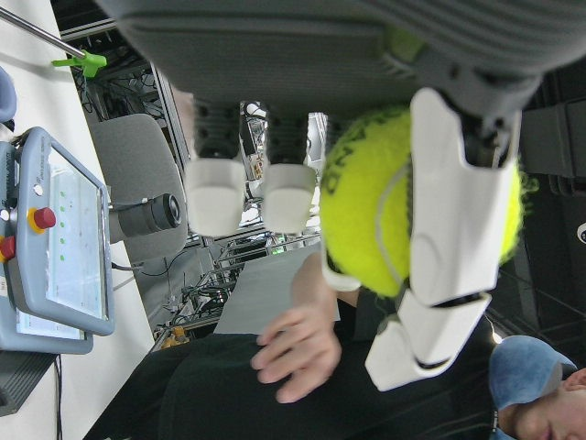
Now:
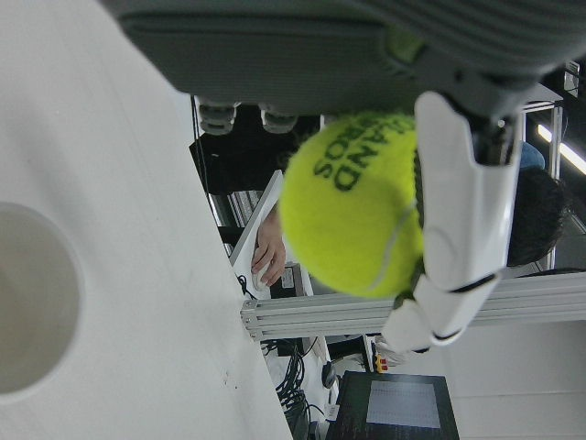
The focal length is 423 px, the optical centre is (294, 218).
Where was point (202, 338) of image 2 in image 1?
out of view
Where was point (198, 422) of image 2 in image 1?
out of view
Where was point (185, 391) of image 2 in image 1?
out of view
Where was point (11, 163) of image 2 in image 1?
out of view
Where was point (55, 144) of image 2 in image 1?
out of view
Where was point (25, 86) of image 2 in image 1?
out of view
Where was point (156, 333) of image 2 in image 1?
out of view
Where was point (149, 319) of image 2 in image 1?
out of view
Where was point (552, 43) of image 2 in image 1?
on the gripper
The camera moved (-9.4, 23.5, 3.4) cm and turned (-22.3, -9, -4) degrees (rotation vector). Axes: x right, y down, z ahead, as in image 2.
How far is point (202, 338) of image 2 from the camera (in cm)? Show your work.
In image 1: out of view, so can't triangulate
Depth by eye ~ 55.8 cm
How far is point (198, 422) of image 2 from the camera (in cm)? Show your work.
In image 1: out of view, so can't triangulate
Depth by eye ~ 52.1 cm
